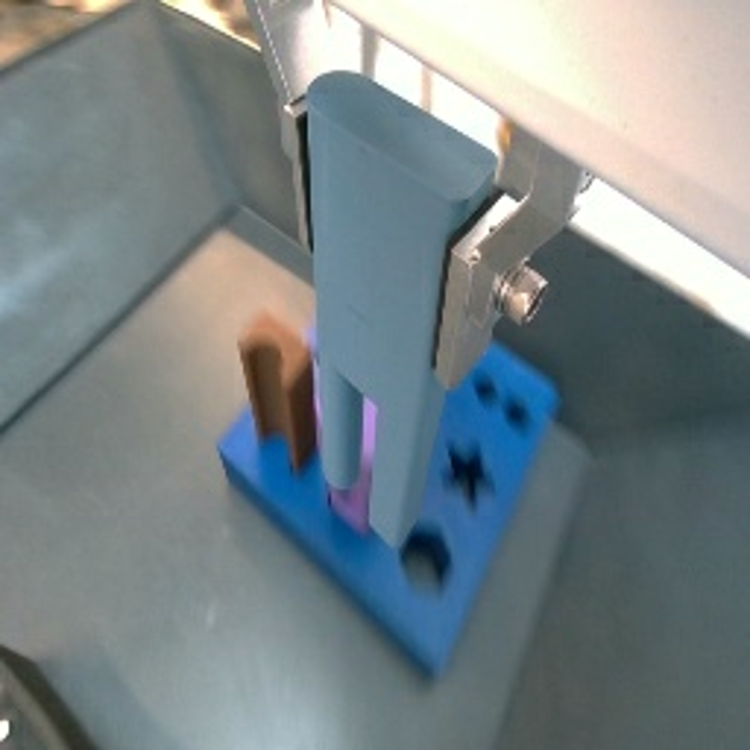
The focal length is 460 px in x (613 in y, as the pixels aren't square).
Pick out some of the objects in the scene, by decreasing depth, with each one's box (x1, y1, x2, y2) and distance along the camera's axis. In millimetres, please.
blue board with holes: [220, 346, 560, 674]; 420 mm
brown plastic block: [237, 313, 316, 472]; 337 mm

